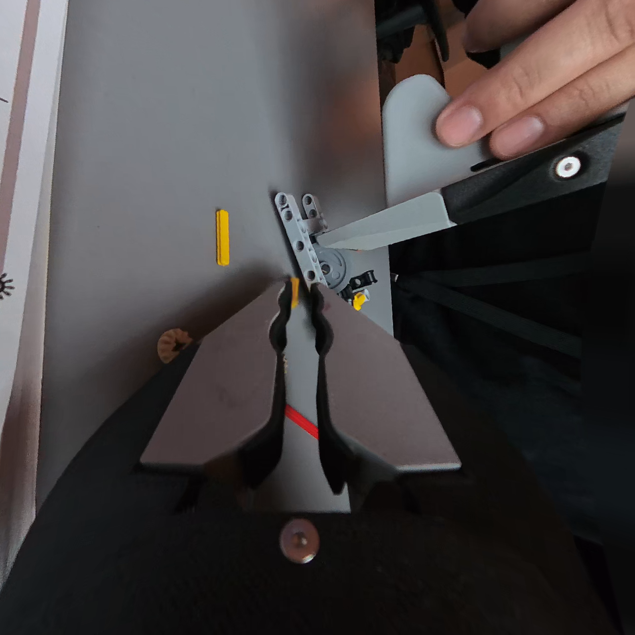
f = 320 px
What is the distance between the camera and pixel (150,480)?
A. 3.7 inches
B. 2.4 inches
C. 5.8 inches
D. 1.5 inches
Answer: B
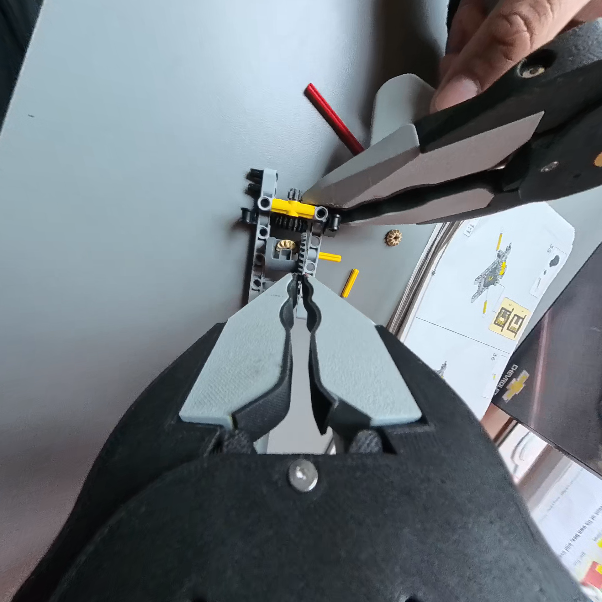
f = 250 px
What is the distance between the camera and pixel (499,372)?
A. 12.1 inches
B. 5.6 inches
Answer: A
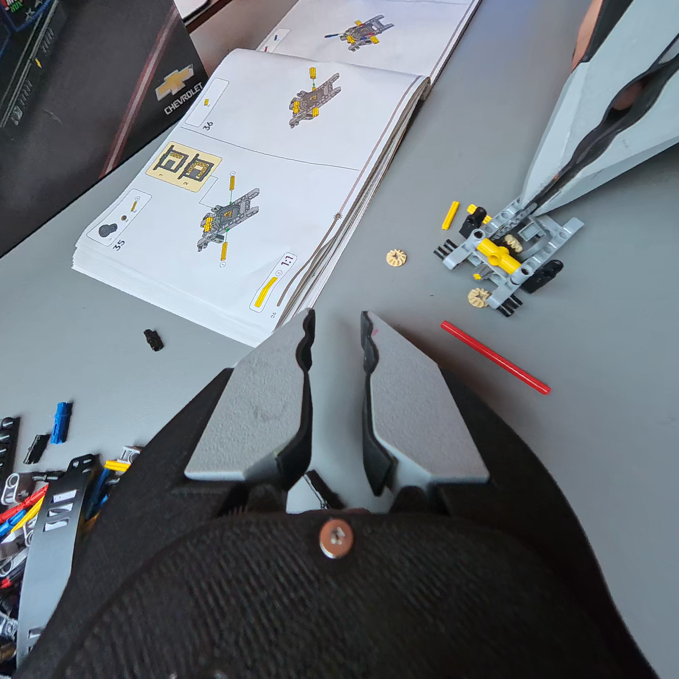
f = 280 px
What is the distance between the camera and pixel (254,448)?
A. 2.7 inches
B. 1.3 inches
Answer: A
